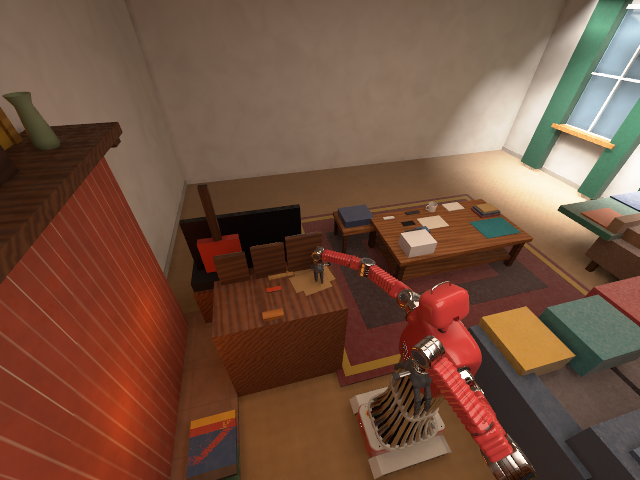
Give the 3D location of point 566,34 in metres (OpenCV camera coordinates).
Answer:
(3.989, -3.325, 4.552)

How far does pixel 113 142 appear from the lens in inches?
58.30

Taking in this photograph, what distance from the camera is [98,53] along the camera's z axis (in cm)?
244.1

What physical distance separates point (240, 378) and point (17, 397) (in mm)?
1322

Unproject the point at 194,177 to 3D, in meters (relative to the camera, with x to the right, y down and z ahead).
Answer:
(-2.128, -1.060, 4.771)

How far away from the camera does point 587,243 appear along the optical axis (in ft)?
12.017

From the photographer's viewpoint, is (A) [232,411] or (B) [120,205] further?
(A) [232,411]

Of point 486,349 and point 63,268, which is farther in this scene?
point 486,349

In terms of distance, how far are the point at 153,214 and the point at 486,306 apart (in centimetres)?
366.5

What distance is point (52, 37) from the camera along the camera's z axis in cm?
184.7

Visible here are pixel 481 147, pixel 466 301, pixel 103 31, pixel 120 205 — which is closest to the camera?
pixel 466 301

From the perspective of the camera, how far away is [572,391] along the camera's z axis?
165.2 cm

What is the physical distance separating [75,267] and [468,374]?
1.715 meters

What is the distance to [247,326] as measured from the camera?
1.714 m

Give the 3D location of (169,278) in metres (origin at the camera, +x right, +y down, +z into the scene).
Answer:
(-1.692, 0.433, 3.162)

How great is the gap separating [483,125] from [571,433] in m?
5.633

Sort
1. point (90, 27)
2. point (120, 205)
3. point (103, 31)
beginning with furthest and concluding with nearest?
point (103, 31)
point (90, 27)
point (120, 205)

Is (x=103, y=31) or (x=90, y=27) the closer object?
(x=90, y=27)

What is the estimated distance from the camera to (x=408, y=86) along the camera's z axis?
4.715 metres

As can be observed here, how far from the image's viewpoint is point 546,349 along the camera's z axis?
1651 mm

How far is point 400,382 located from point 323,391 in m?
0.904

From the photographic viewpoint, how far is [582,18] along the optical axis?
4.313 meters

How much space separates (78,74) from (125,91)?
885mm
